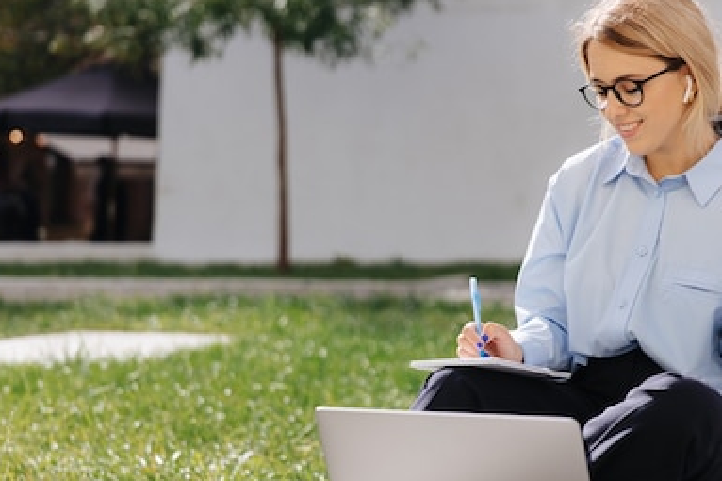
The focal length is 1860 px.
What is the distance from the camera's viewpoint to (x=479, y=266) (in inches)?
693

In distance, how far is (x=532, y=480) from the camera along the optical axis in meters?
2.80

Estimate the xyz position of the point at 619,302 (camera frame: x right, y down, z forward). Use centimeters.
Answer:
(50, 12, 361)

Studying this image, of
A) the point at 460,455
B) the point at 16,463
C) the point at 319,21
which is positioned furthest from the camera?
the point at 319,21

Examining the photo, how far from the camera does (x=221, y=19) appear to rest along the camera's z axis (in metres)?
16.4

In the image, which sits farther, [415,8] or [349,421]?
[415,8]

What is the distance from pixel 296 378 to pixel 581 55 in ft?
12.6

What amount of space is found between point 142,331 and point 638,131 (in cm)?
655

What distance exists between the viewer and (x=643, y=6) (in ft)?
11.3

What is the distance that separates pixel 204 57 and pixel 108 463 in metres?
11.8

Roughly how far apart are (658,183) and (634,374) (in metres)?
0.38

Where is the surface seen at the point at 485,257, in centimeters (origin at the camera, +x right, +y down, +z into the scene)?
(128, 17, 1903)

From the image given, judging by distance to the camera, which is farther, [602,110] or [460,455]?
[602,110]

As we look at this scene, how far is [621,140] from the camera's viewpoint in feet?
12.3

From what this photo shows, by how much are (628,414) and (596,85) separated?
652mm

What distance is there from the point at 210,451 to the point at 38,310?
20.3 ft

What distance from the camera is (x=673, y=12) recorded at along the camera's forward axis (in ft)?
11.3

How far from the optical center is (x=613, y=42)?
3.47m

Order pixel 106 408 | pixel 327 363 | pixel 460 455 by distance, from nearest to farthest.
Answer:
pixel 460 455 → pixel 106 408 → pixel 327 363

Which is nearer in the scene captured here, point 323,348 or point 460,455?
point 460,455

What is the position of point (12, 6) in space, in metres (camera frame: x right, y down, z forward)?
(-5.18, -3.47, 27.95)

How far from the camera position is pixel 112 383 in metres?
7.08

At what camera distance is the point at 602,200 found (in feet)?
12.2
